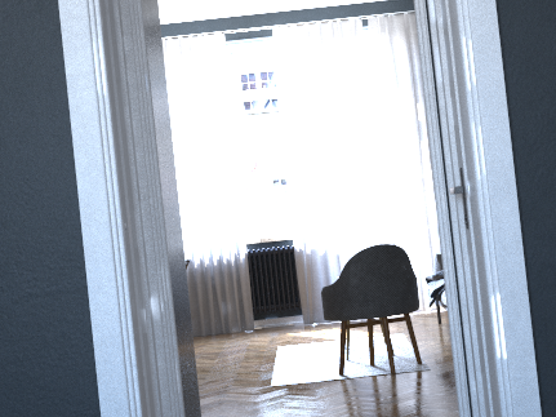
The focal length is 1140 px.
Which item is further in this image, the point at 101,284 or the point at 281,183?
the point at 281,183

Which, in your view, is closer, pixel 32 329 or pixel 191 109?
pixel 32 329

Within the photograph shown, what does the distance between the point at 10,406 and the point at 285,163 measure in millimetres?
7579

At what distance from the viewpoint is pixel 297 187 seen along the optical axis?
34.6ft

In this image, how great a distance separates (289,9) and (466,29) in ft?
25.6

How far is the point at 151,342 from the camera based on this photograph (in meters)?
3.97

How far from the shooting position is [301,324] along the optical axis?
10.7 meters

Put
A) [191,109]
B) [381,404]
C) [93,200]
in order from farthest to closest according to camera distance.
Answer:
[191,109]
[381,404]
[93,200]

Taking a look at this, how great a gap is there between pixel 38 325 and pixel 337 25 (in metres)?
7.82

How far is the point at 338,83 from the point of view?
1054 centimetres

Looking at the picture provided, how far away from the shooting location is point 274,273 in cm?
1078

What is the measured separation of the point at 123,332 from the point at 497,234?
41.0 inches

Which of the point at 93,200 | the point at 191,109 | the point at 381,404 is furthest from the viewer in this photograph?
the point at 191,109

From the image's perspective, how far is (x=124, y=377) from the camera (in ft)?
10.1

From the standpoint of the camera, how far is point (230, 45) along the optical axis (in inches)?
437

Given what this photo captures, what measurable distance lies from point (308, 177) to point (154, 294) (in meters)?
6.62

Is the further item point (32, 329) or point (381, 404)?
point (381, 404)

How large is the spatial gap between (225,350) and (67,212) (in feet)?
20.7

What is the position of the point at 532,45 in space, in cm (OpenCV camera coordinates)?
(69, -44, 309)

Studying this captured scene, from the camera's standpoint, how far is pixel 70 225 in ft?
10.2

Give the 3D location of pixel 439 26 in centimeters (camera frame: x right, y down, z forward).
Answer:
(56, -63, 395)

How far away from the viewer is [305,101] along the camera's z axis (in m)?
10.6

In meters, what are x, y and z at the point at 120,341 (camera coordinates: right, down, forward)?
(-0.42, 0.36, 3.09)
